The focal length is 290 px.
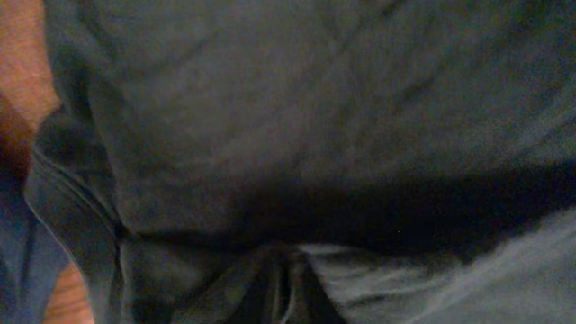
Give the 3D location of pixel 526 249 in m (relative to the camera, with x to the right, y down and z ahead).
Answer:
(0.116, 0.042, 0.141)

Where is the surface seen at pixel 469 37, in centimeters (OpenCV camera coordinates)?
(8.2, -5.7, 13.2)

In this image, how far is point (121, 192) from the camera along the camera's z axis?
0.139 metres

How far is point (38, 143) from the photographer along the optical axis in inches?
5.29

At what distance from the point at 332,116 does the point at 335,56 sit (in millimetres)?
27

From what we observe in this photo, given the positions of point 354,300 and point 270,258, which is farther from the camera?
point 354,300

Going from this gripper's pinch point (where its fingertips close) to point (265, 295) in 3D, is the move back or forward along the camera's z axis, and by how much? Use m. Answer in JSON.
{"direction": "back", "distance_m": 0.030}

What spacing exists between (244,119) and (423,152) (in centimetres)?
8.7

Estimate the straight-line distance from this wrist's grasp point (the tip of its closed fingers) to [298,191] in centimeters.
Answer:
5.1

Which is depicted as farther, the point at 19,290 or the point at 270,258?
the point at 19,290

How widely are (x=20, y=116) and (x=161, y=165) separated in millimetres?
71

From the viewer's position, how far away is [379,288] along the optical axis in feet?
0.473

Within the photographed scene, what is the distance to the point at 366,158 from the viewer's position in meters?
0.140

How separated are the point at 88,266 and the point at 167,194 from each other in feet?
0.161

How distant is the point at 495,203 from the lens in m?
0.142

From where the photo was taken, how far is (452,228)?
0.144 meters

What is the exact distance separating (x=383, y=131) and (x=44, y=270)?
0.169 meters

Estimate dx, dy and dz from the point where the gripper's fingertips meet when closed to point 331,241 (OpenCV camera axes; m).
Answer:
(0.022, 0.005, 0.048)

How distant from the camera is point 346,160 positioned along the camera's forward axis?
140 millimetres

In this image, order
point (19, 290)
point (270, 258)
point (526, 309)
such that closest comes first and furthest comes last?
point (270, 258) → point (19, 290) → point (526, 309)

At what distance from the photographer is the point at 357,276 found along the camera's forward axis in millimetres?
139

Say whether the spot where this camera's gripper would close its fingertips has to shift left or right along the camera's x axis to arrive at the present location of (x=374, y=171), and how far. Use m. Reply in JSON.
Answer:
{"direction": "right", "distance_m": 0.042}

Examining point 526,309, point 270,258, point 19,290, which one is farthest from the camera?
point 526,309

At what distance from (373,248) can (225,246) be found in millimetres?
73

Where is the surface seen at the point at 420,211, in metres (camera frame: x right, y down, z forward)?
(0.064, 0.024, 0.143)

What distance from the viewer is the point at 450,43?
0.132 metres
